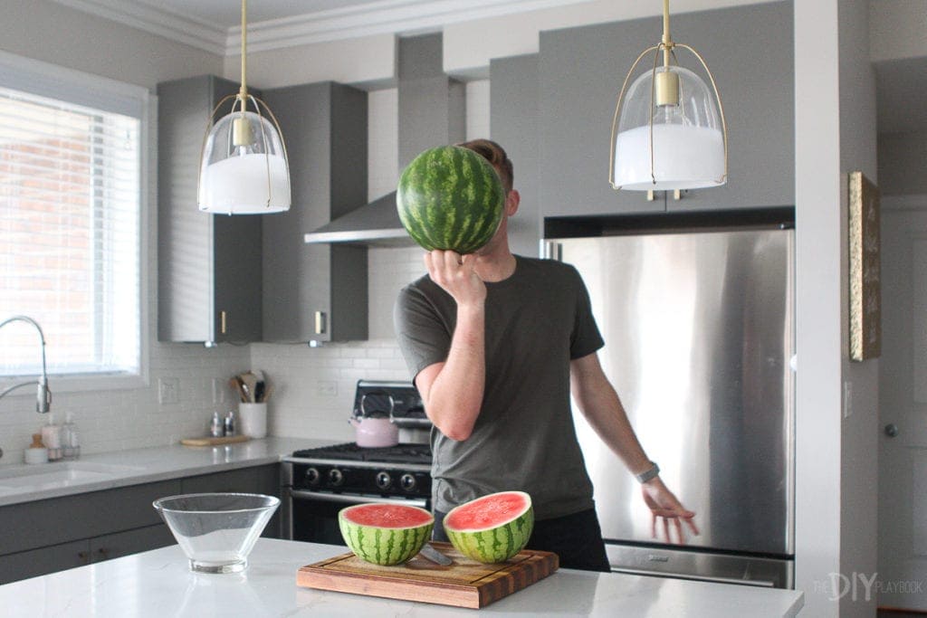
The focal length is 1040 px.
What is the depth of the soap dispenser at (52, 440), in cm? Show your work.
Opposite edges: (50, 413), (52, 461)
Physical span ≈ 19.2 cm
Span in pixels = √((52 − 50)² + (461 − 413)²) = 48 px
Distance from the camera = focal length × physical span ÷ span in pixels = 1040 × 19.2 ÷ 48 = 416.0 cm
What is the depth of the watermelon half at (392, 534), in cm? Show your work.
Opposite edges: (339, 526), (433, 526)
Physical span ≈ 16.7 cm
Span in pixels = 433 − 339 = 94 px
Distance from the camera = focal length × physical span ÷ span in pixels = 1040 × 16.7 ÷ 94 = 184.8 cm
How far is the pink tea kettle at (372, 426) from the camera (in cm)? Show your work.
Opposite edges: (364, 396), (364, 448)
Physical span ≈ 23.3 cm
Span in pixels = 448 − 396 = 52 px
Distance from the camera = focal length × physical span ÷ span in pixels = 1040 × 23.3 ÷ 52 = 466.0 cm
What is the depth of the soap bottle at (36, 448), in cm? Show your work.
Opposite edges: (36, 433), (36, 464)
Physical span ≈ 12.3 cm
Span in pixels = 464 − 433 = 31 px
Distance from the camera = focal length × physical span ÷ span in pixels = 1040 × 12.3 ÷ 31 = 412.6 cm
